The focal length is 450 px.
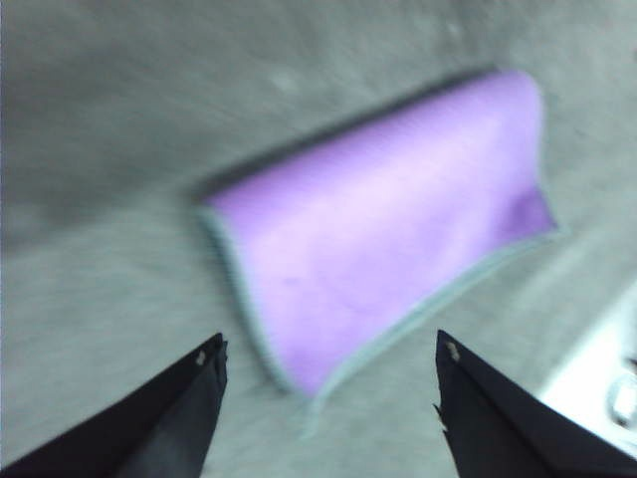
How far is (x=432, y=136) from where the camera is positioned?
9.99 inches

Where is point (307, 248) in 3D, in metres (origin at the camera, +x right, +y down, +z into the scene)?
(-0.012, 0.005, 0.216)

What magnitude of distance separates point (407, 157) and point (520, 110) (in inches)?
4.00

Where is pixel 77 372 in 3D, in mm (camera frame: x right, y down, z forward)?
(-103, 55, 184)

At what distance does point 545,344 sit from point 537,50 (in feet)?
0.784

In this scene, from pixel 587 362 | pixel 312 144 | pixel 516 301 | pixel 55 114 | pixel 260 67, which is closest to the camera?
pixel 55 114

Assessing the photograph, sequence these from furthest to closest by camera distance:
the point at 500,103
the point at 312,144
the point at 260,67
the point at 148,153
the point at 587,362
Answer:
the point at 587,362 → the point at 500,103 → the point at 312,144 → the point at 260,67 → the point at 148,153

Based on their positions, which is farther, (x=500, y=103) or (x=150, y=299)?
(x=500, y=103)

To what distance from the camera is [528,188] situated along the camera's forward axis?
1.061ft

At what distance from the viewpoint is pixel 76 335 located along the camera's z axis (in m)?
0.182

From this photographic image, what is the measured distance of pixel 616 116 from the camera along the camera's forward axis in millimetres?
414

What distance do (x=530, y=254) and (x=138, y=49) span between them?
1.017 ft

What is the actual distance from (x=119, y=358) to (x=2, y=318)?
1.82 inches

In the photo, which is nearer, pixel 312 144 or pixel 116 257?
pixel 116 257

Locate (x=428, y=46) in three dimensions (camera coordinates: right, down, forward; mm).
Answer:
(58, -114, 271)

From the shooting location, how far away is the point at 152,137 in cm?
18.8

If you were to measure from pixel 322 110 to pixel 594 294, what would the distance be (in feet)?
1.126

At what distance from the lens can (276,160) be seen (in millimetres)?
222

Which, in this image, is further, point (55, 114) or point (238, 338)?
point (238, 338)

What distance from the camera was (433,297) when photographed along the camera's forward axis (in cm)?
29.1

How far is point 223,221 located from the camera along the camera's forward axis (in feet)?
0.607

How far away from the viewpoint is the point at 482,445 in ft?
0.303

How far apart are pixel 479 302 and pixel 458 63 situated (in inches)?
6.55
